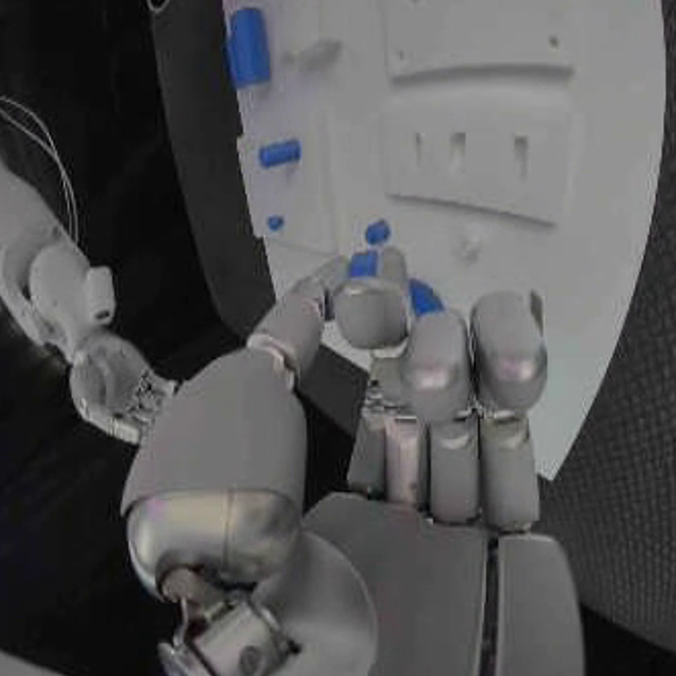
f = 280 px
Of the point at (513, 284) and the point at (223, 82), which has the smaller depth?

the point at (513, 284)

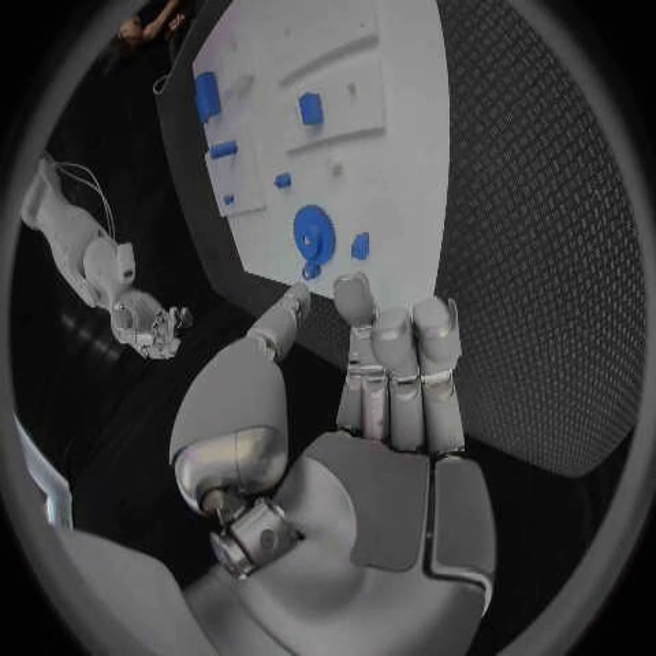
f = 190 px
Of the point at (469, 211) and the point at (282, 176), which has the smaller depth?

the point at (469, 211)

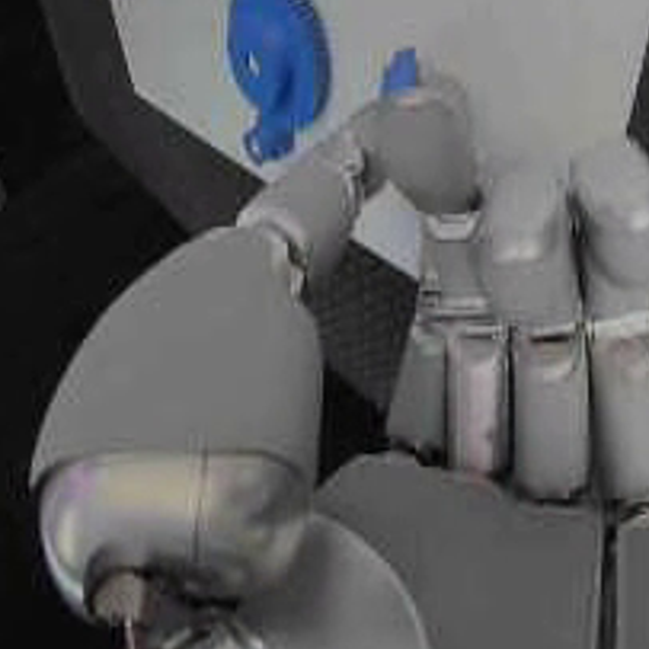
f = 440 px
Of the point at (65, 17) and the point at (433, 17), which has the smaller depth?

the point at (433, 17)

